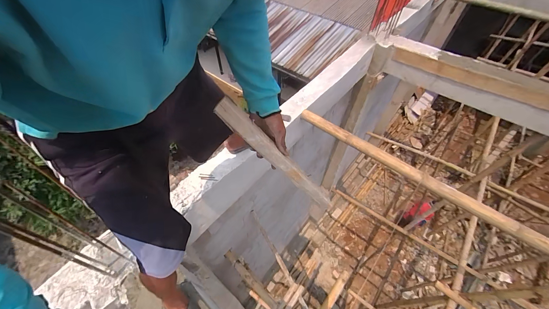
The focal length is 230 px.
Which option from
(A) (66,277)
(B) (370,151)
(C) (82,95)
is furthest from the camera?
(B) (370,151)

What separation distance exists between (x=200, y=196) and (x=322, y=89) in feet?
3.78

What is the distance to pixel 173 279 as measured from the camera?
710 mm

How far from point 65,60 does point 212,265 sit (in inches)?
88.85

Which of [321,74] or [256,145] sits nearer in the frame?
[256,145]

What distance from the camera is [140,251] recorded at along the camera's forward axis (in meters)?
0.51

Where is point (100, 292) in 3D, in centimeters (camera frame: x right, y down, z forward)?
(-68.2, 53.9, 90.5)

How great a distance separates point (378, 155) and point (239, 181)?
85.4cm

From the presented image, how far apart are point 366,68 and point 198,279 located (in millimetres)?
2184

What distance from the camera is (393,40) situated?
207.9 centimetres

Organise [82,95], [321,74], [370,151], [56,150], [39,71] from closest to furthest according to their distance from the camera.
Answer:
[39,71] < [82,95] < [56,150] < [370,151] < [321,74]

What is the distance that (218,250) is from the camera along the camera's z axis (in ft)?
6.92

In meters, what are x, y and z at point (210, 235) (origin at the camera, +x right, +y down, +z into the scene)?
(-0.455, 0.575, 1.631)

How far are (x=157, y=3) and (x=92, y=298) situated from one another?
114.7cm

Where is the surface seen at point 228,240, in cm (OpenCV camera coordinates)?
(-42.4, 78.5, 211.5)

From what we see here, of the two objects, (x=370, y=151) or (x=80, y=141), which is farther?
(x=370, y=151)

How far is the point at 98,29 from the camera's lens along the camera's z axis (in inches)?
7.18

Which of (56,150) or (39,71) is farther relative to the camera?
(56,150)

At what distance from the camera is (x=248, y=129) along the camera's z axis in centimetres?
50.9

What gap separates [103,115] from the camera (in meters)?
0.31

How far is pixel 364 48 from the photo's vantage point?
204.0cm

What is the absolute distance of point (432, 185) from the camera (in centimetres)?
126.0

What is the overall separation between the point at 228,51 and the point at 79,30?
12.56 inches
